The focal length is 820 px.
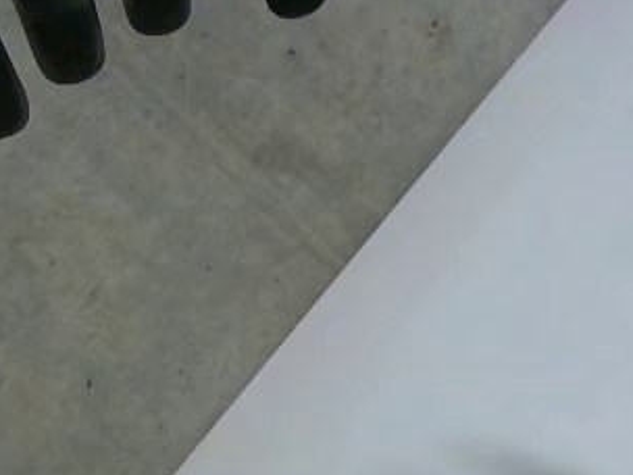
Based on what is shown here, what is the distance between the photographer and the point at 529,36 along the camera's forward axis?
0.765 metres

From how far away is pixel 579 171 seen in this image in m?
0.478

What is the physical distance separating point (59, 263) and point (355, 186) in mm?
252

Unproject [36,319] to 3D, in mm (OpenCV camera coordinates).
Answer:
(-213, 63, 618)

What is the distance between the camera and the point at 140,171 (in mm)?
646

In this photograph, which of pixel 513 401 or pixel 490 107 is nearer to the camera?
pixel 513 401

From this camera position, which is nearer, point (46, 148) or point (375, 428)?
point (375, 428)

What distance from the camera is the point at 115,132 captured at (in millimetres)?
640

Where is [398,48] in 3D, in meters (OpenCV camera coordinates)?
(0.070, -0.161, 0.722)

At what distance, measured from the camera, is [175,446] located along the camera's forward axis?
651 mm

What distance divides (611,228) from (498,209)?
127 mm

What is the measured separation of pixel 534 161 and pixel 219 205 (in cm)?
25.5

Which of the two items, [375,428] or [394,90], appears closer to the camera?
[375,428]

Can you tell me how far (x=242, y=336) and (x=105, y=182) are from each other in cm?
16.4

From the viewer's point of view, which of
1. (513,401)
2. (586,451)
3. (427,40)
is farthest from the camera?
(427,40)

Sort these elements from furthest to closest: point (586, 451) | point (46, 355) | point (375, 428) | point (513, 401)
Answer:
point (46, 355) > point (375, 428) > point (513, 401) > point (586, 451)

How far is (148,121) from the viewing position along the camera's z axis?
64.9cm

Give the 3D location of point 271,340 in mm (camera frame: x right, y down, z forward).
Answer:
(-38, 87, 680)

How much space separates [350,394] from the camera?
1.622ft

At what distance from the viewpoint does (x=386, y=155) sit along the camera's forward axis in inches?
28.23

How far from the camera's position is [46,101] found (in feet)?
2.044

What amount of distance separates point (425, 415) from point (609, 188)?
0.509 ft

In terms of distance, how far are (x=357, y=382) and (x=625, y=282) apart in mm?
194
